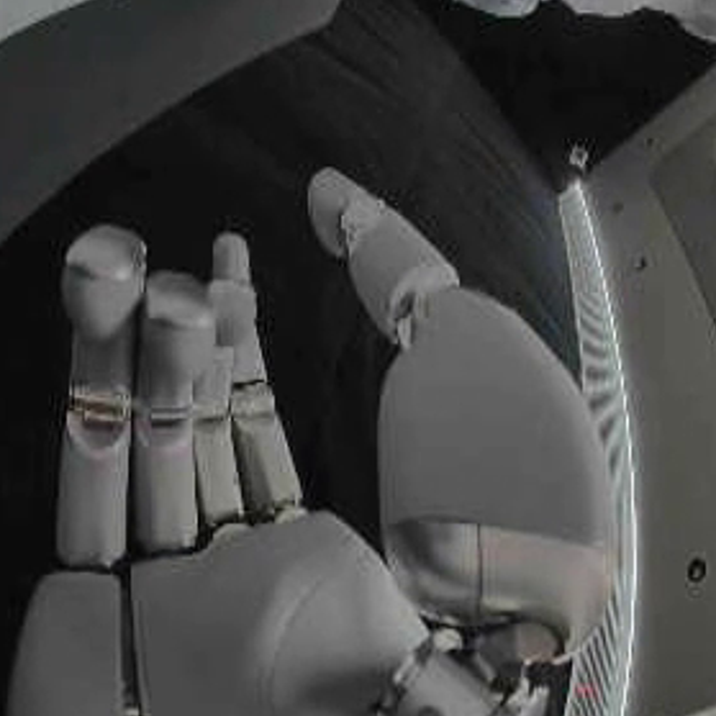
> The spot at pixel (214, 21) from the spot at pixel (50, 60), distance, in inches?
Roughly 8.8 inches.
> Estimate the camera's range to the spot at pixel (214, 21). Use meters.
It's about 0.295 meters away.
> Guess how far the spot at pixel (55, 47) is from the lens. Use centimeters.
Somewhere near 13.3 centimeters.
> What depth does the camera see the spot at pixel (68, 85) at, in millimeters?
Roughly 168 millimeters from the viewpoint.
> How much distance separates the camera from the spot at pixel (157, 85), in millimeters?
About 286 millimeters.
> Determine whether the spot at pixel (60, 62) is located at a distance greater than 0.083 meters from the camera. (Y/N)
Y
